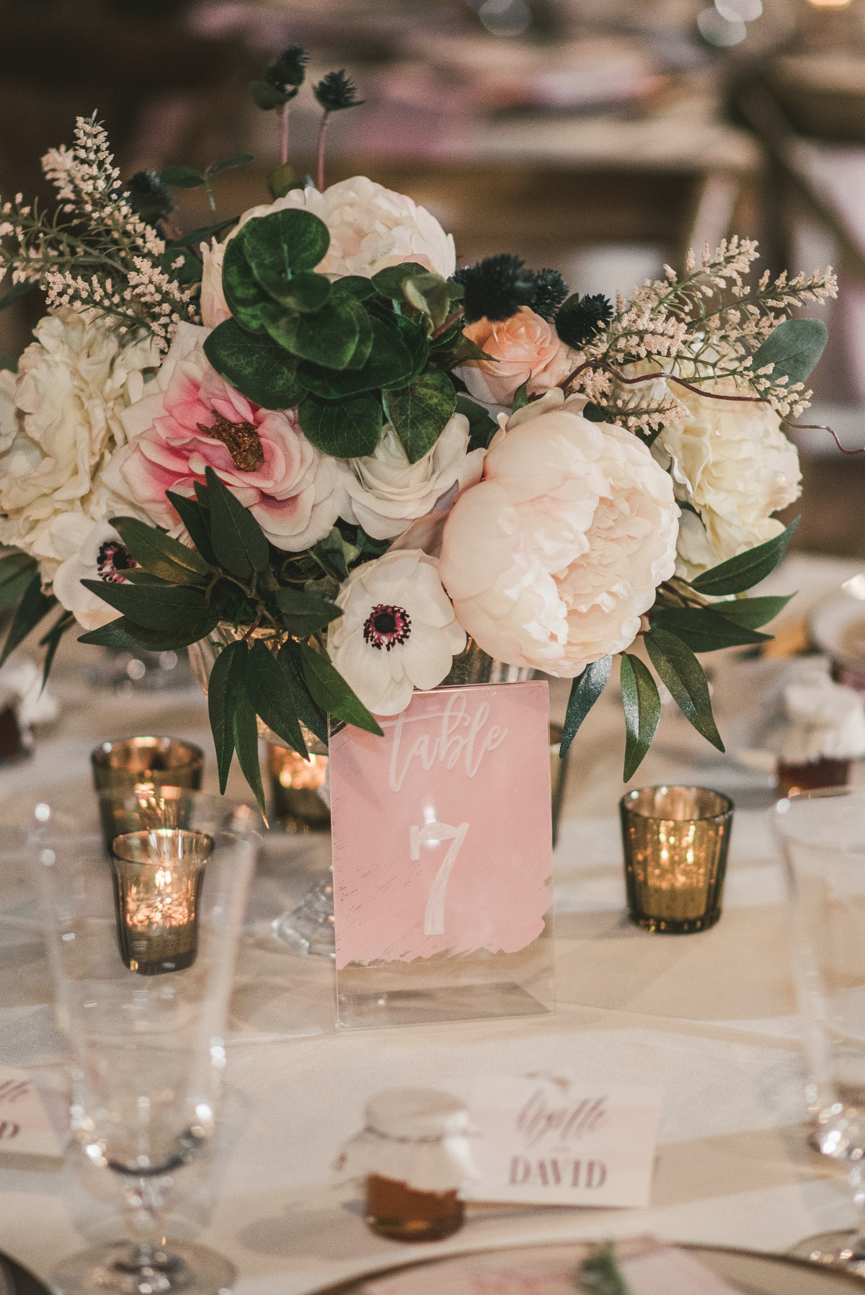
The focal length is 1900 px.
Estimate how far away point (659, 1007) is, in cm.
95.8
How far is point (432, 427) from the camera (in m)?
0.869
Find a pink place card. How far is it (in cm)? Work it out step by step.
Pixel: (445, 826)
Endpoints: (398, 961), (491, 684)
Size in pixels = sqrt((491 - 398)**2 + (961 - 684)**2) = 292 px
Real size ~ 14.7 cm
Depth = focal length * real size / size in pixels = 1900 * 14.7 / 292 = 95.7 cm
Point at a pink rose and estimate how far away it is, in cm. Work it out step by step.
Pixel: (223, 447)
Endpoints: (135, 403), (336, 514)
Size in pixels = sqrt((336 - 135)**2 + (514 - 403)**2) = 230 px
Real size ~ 10.6 cm
Depth = focal length * real size / size in pixels = 1900 * 10.6 / 230 = 87.6 cm
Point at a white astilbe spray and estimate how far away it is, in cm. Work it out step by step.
Pixel: (695, 337)
Endpoints: (584, 391), (832, 274)
Size in pixels = sqrt((832 - 584)**2 + (391 - 274)**2) = 274 px
Real size ~ 13.2 cm
Depth = focal length * real size / size in pixels = 1900 * 13.2 / 274 = 91.5 cm
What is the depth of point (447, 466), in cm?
87.8
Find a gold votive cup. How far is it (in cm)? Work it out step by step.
Pixel: (675, 856)
Endpoints: (674, 934), (676, 788)
Size in pixels = sqrt((676 - 674)**2 + (934 - 788)**2) = 146 px
Real size ~ 7.9 cm
Depth = focal length * real size / size in pixels = 1900 * 7.9 / 146 = 102.8 cm
